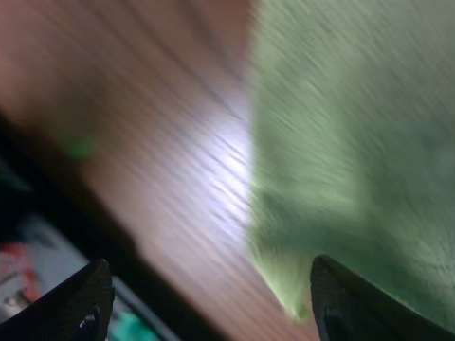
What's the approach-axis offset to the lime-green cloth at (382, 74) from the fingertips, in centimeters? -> ~4.7 centimetres
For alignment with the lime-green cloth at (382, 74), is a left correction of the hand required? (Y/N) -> N
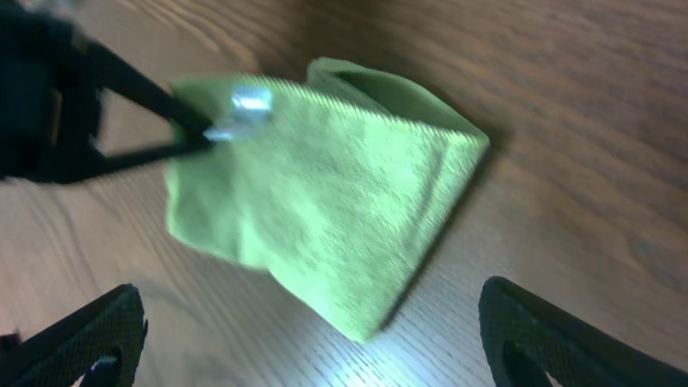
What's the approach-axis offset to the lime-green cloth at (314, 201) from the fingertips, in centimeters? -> ~11.7 centimetres
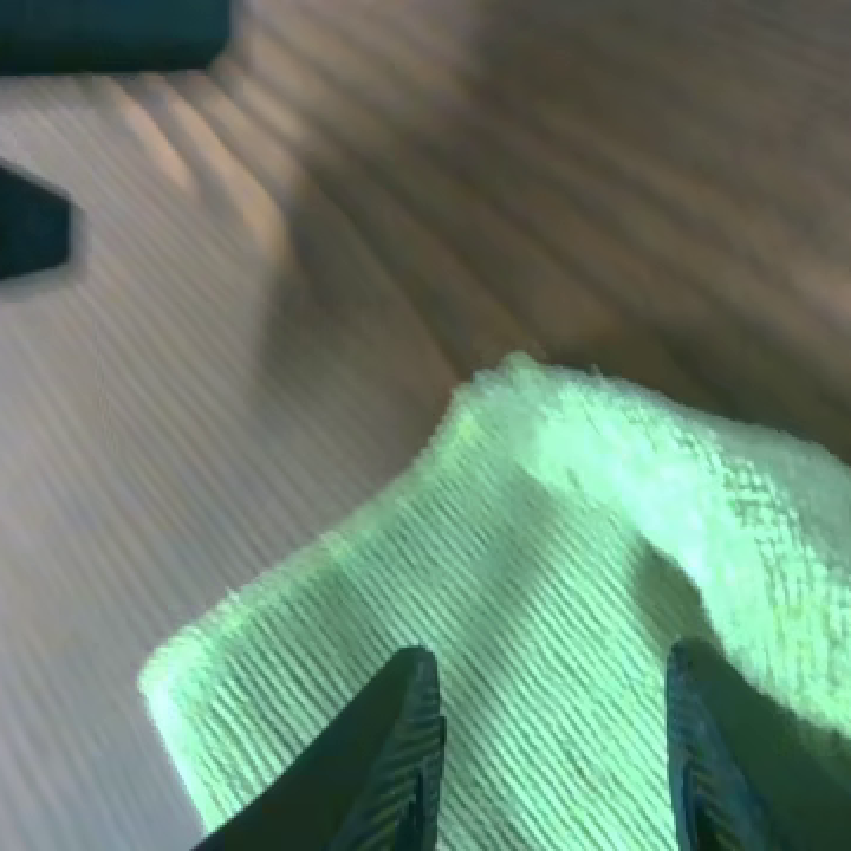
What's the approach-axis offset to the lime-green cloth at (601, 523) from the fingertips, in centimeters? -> ~4.3 centimetres
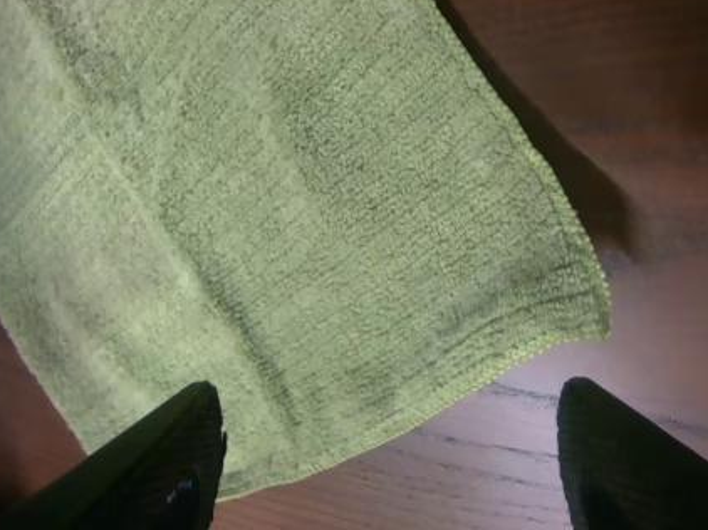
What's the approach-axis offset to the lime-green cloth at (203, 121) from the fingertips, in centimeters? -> ~14.4 centimetres
